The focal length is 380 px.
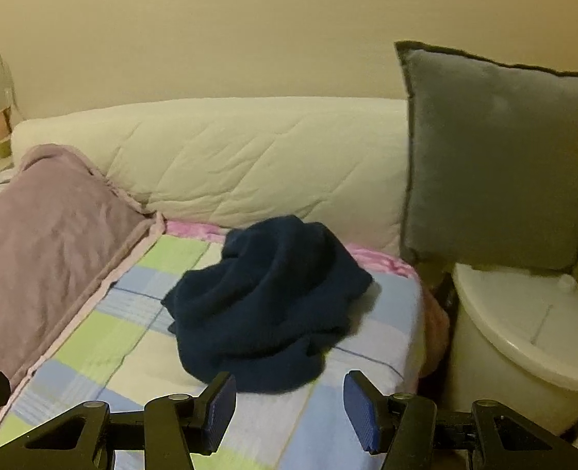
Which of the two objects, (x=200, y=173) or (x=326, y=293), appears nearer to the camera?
(x=326, y=293)

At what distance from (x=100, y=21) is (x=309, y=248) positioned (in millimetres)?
947

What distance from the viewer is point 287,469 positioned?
16.76 inches

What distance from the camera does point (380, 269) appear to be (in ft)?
2.349

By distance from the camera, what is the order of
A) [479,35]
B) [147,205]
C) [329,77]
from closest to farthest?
[479,35] < [329,77] < [147,205]

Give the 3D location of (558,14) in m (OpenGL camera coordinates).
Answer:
(0.521, 0.460, -0.529)

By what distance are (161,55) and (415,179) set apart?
73.2 cm

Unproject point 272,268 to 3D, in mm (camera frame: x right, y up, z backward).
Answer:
(-25, -51, -593)

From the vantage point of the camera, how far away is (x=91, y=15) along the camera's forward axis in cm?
92.5

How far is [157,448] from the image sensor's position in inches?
2.58

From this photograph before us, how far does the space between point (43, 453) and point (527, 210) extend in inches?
28.57

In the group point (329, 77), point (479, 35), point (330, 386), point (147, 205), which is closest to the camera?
point (330, 386)

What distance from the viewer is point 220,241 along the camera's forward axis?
33.54 inches

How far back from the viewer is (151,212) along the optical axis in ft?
3.114

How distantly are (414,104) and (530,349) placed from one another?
444 millimetres

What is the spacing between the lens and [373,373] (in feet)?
1.770

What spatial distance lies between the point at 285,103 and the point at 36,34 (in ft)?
3.370

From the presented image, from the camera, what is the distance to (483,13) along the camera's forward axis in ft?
1.980

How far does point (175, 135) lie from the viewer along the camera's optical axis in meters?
0.871

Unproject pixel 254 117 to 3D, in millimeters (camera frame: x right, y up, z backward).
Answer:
(-73, 255, -806)

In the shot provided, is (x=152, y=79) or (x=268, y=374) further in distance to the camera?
(x=152, y=79)

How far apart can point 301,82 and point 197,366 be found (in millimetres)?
641
